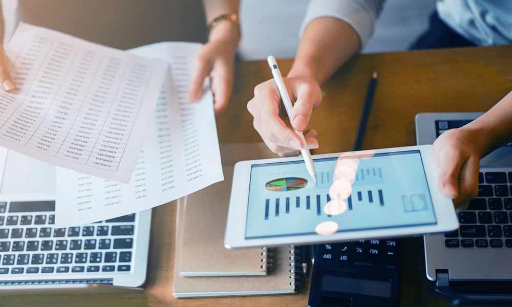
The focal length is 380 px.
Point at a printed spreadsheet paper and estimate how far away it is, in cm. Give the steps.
Position in the image: (160, 155)
Edge pixels: (67, 226), (209, 91)
Span in pixels = sqrt((209 - 67)**2 + (226 - 91)**2) = 196 px
Physical span ~ 23.1 cm
Depth = focal length * physical span / span in pixels = 380 * 23.1 / 196 = 44.8 cm
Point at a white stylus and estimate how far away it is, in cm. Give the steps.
Position in the image: (288, 111)
Edge pixels: (270, 55), (316, 181)
Span in pixels = sqrt((316 - 270)**2 + (181 - 55)**2) = 134 px
Physical span ~ 14.7 cm
Depth = focal length * physical span / span in pixels = 380 * 14.7 / 134 = 41.7 cm
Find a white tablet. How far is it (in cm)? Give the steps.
Position in the image: (337, 198)
Edge pixels: (230, 206), (447, 198)
Span in pixels = sqrt((447 - 230)**2 + (206 - 198)**2) = 217 px
Physical span ~ 21.4 cm
Depth = focal length * physical span / span in pixels = 380 * 21.4 / 217 = 37.5 cm
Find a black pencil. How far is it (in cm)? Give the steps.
Position in the image: (366, 111)
Edge pixels: (356, 150), (375, 70)
Span in pixels = sqrt((375 - 356)**2 + (150 - 70)**2) = 82 px
Physical span ~ 11.1 cm
Depth = focal length * physical span / span in pixels = 380 * 11.1 / 82 = 51.4 cm
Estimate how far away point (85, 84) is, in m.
0.490
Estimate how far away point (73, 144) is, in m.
0.428
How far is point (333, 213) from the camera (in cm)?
36.9
